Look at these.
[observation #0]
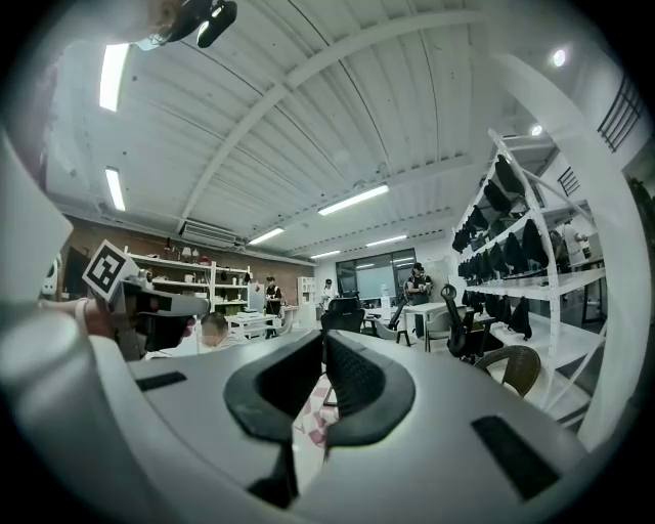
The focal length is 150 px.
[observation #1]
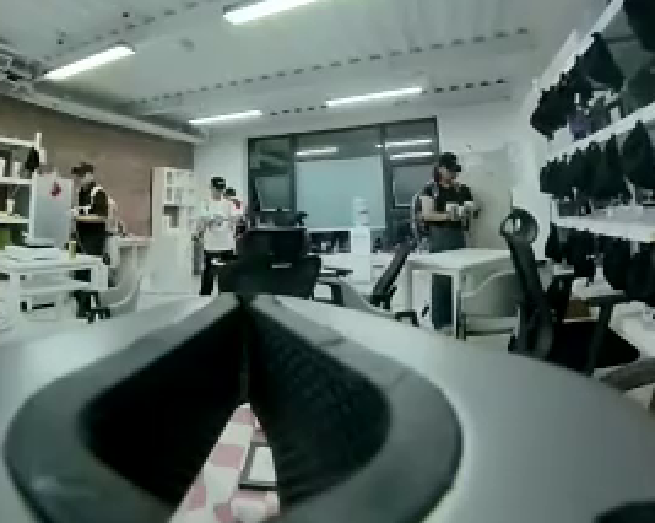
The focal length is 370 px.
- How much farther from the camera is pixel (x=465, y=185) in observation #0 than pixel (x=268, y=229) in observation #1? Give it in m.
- 0.63 m
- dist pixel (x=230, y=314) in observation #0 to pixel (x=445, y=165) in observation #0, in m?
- About 5.24 m
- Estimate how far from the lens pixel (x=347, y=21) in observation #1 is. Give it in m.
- About 2.91 m
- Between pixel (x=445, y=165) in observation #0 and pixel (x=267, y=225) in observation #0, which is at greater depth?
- Pixel (x=267, y=225) in observation #0
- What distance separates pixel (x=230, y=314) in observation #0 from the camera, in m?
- About 3.32 m
